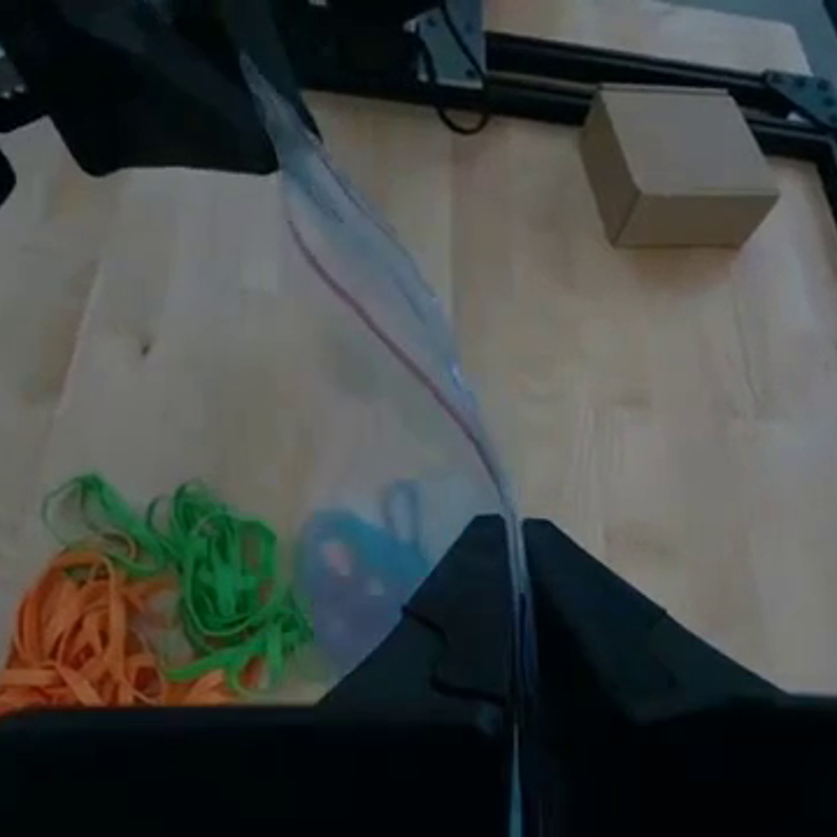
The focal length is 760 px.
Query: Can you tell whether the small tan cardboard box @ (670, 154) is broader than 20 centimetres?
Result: No.
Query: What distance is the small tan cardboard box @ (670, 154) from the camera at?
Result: 513 millimetres.
